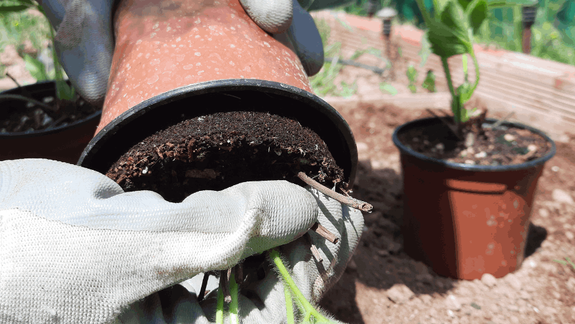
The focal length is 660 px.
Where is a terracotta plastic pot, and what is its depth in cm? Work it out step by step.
Pixel: (200, 67)
Opposite edges: (116, 49), (345, 121)
Apparent size = √((345 − 116)² + (121 − 49)²) = 240 px
Actual size ≈ 10.4 cm
Distance from the camera = focal length × actual size ÷ apparent size = 660 × 10.4 ÷ 240 = 28.6 cm
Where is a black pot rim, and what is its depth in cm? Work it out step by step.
Pixel: (228, 89)
Opposite edges: (93, 137), (336, 112)
Apparent size = √((336 − 93)² + (137 − 112)²) = 244 px
Actual size ≈ 9.6 cm
Distance from the camera = focal length × actual size ÷ apparent size = 660 × 9.6 ÷ 244 = 26.0 cm
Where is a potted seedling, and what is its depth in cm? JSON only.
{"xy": [459, 145], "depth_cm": 45.9}
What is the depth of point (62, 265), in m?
0.249
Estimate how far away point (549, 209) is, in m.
0.498
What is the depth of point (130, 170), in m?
0.271
